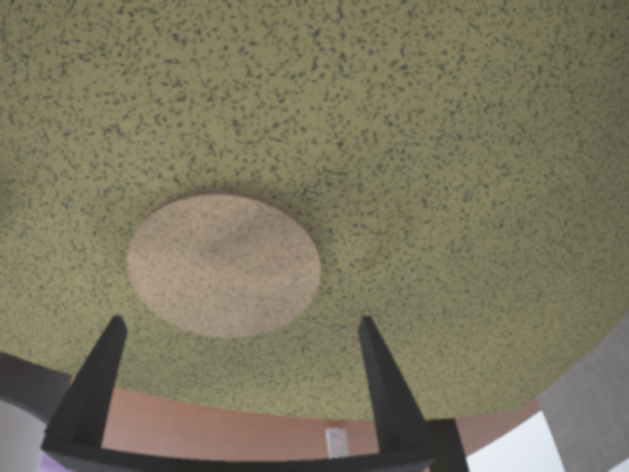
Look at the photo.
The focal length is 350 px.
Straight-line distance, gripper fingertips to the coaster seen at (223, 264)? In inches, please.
Approx. 1.1 in.
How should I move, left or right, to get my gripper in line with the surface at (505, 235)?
Right.
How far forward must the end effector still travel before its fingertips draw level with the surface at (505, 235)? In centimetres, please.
Approx. 2.8 cm.
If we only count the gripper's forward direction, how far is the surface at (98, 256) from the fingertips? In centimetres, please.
Approx. 2.7 cm.
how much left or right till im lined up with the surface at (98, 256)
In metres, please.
0.070 m to the left.
